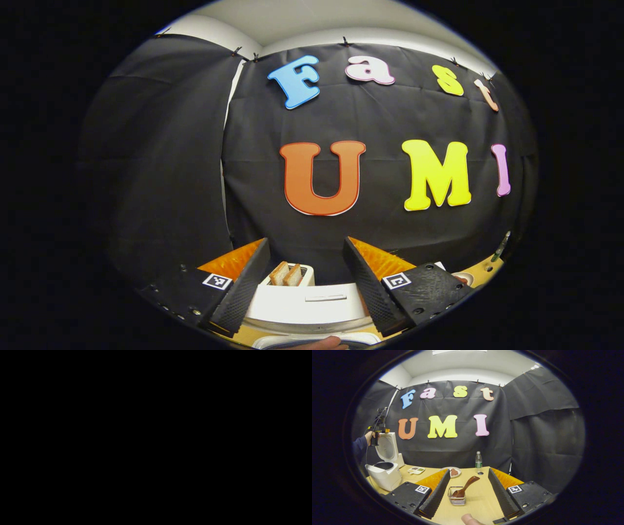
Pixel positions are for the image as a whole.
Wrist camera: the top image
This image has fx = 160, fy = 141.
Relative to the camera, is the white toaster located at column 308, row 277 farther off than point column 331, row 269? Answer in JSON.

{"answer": false}

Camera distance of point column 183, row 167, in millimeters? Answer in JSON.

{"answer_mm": 430}

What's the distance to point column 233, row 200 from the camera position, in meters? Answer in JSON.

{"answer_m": 0.587}

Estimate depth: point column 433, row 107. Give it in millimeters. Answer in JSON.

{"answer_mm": 451}

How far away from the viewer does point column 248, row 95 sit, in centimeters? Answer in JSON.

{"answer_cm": 61.4}

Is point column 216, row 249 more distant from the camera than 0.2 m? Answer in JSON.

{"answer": true}

